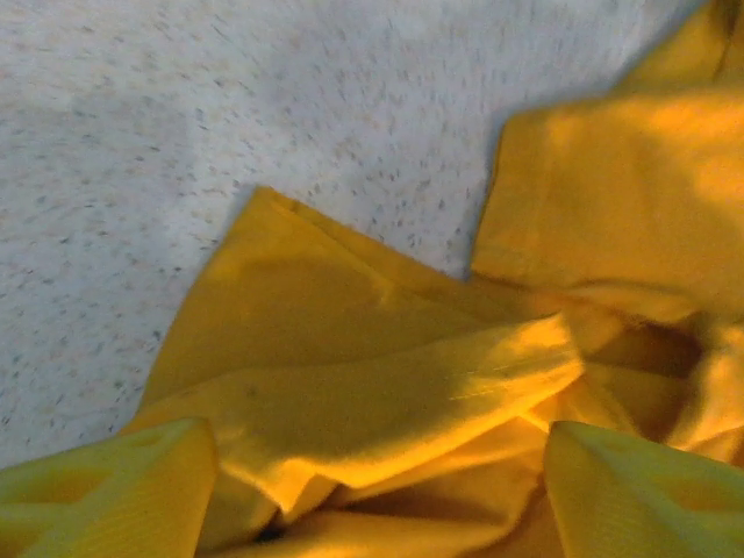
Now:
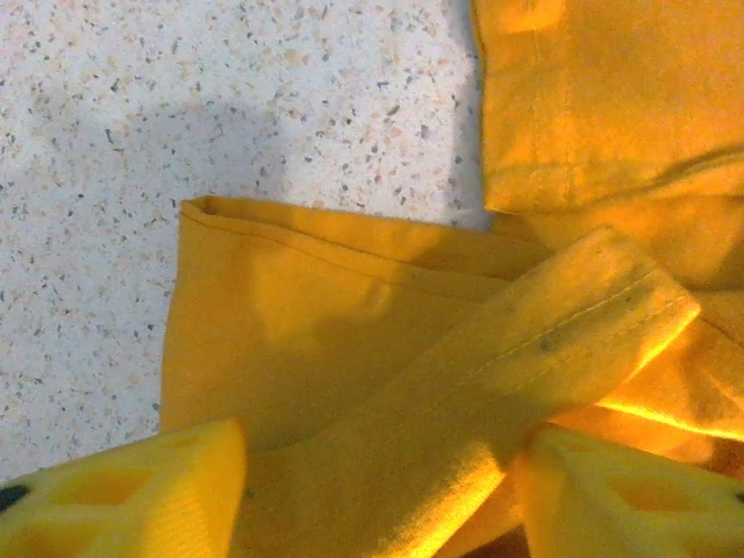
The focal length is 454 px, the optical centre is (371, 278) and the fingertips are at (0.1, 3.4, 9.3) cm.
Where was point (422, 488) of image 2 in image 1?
[401, 431]
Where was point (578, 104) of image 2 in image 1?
[543, 225]
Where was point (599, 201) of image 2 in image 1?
[539, 286]
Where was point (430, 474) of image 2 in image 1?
[410, 425]
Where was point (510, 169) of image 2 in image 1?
[492, 248]
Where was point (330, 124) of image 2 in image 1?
[378, 175]
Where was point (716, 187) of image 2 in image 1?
[604, 300]
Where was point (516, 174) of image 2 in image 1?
[495, 253]
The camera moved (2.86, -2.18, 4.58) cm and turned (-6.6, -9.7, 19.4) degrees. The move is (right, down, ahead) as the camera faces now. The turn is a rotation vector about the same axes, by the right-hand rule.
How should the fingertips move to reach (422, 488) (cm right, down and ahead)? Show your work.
Match in image 1: (401, 431)
Lens distortion: small
With the camera's turn undone = (401, 431) rotated by (6.6, 9.7, -19.4) degrees = (518, 348)
Disparity in y = 348 - 488 = -140 px
Pixels from centre = 348 - 278 = 70 px
Depth = (focal length × move down - pixels from centre × move ahead) / disparity = (454 × (-2.18) - 70 × 4.58) / (-140) = (-989.72 - 320.6) / (-140) = -1310.32 / (-140) = 9.4 cm
Right of the camera = (x - centre x) × depth / focal length = (422 - 371) × 9.4 / 454 = 1.1 cm
Down from the camera = (y - centre y) × depth / focal length = (488 - 278) × 9.4 / 454 = 4.3 cm
Offset = (right, down, depth) - fingertips = (1.1, 4.3, 9.4) - (0.1, 3.4, 9.3) = (1.0, 0.9, 0.1) cm
Is that point where the fingertips would close? yes
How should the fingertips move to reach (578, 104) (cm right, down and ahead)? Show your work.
Match in image 1: (543, 225)
Lens distortion: small
With the camera's turn undone = (543, 225) rotated by (6.6, 9.7, -19.4) degrees = (602, 91)
Disparity in x = 602 - 578 = 24 px
Pixels from centre = 602 - 371 = 231 px
Depth = (focal length × move right - pixels from centre × move ahead) / disparity = (454 × 2.86 - 231 × 4.58) / 24 = (1298.44 - 1057.98) / 24 = 240.46 / 24 = 10.0 cm
Right of the camera = (x - centre x) × depth / focal length = (578 - 371) × 10.0 / 454 = 4.6 cm
Down from the camera = (y - centre y) × depth / focal length = (104 - 278) × 10.0 / 454 = -3.8 cm
Offset = (right, down, depth) - fingertips = (4.6, -3.8, 10.0) - (0.1, 3.4, 9.3) = (4.5, -7.2, 0.7) cm
Is that point where the fingertips would close? no
